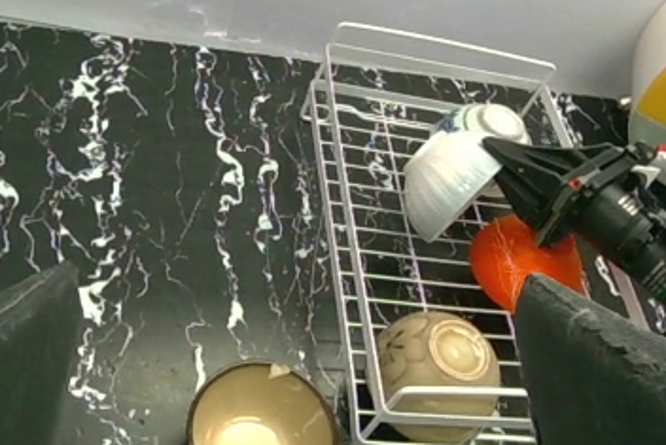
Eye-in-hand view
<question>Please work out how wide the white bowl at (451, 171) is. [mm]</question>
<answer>101 mm or so.</answer>
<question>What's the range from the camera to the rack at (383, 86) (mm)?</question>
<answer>That's 922 mm.</answer>
